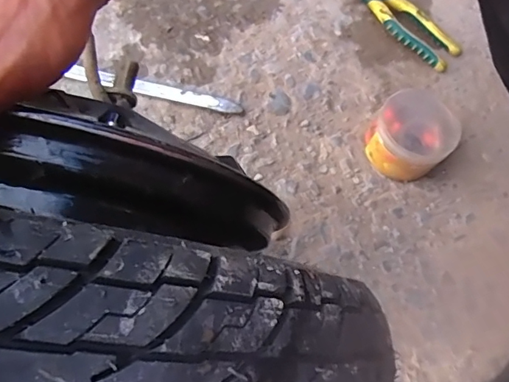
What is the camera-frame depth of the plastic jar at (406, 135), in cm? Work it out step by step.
Opposite edges: (375, 170), (442, 103)
Real size parallel to the image plane: about 10.4 cm
Size in pixels = sqrt((442 - 375)^2 + (170 - 103)^2) = 95 px
Focal length: about 470 px
Distance from the camera = focal length * real size / size in pixels = 470 * 10.4 / 95 = 51.5 cm
